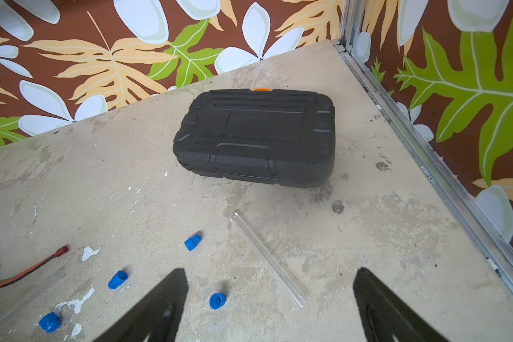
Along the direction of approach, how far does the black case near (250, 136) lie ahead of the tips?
The black case near (250, 136): 20.9 cm.

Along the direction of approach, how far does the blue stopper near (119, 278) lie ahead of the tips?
The blue stopper near (119, 278): 11.6 cm.

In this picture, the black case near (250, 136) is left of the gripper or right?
Should be left.

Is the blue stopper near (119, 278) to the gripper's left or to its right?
For the blue stopper near (119, 278), it's left.

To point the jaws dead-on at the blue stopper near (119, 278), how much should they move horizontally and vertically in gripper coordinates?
You'd move 21.6 cm left and 16.4 cm down.

